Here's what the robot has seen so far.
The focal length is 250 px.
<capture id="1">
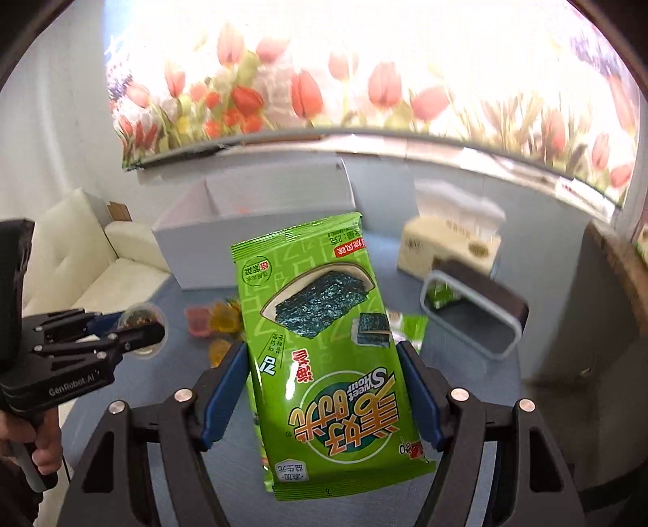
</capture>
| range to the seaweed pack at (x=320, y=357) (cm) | 11 |
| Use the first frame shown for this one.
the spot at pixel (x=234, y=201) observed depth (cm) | 48 |
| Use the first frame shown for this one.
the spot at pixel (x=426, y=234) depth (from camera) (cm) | 31 |
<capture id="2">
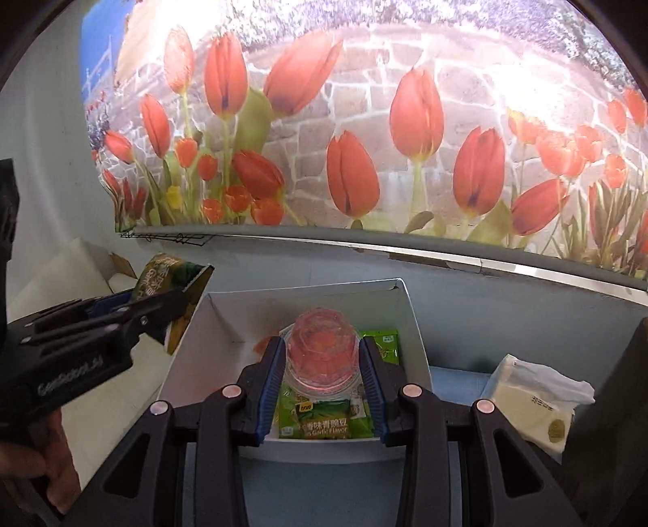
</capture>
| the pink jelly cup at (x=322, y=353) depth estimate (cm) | 12 |
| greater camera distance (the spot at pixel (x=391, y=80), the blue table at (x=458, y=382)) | blue table at (x=458, y=382) |
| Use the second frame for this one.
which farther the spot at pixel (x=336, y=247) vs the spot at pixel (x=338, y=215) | spot at pixel (x=336, y=247) |
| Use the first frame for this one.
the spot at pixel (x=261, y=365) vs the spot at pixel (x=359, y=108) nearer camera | spot at pixel (x=261, y=365) |
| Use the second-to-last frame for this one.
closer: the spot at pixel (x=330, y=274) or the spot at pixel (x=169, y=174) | spot at pixel (x=330, y=274) |
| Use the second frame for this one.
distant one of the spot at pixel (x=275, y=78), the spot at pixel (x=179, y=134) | spot at pixel (x=179, y=134) |
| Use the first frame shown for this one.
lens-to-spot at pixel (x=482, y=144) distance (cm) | 31 |
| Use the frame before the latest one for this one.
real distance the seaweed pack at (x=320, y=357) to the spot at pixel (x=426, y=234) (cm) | 26 |
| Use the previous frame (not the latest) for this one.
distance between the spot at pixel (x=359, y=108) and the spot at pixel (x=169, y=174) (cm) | 64 |
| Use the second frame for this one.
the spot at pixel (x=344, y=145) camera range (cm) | 25 |
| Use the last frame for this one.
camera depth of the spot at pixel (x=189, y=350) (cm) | 29 |
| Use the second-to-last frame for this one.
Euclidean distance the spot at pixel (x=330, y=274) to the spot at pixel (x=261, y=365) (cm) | 5 |
